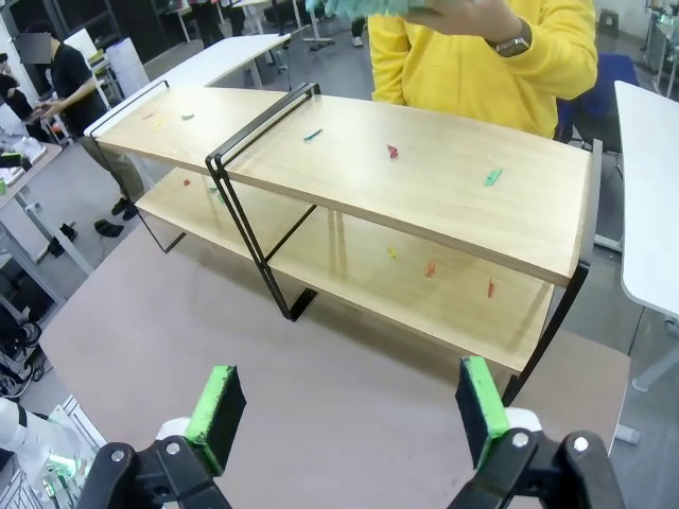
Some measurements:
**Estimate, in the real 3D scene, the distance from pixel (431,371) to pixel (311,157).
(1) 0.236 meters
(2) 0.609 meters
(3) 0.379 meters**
3

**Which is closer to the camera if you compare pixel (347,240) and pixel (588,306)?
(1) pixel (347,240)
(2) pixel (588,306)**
1

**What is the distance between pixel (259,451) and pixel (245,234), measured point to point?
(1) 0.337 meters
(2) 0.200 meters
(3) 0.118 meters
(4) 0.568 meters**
1

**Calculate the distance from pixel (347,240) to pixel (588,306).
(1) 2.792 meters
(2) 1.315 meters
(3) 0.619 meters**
2

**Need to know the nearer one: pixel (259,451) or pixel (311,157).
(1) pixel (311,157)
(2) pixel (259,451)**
1

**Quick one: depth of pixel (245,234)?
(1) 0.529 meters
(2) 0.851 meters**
1

